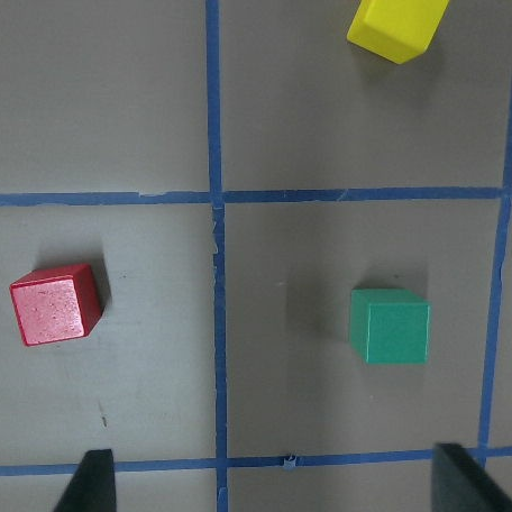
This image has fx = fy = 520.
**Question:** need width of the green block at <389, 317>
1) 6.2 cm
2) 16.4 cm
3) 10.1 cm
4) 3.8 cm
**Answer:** 1

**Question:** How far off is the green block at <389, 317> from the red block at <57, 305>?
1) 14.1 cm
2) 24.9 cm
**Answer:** 2

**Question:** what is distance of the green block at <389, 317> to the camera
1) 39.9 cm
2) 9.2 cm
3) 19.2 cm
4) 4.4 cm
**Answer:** 1

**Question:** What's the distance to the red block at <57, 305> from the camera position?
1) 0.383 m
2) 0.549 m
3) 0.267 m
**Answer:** 1

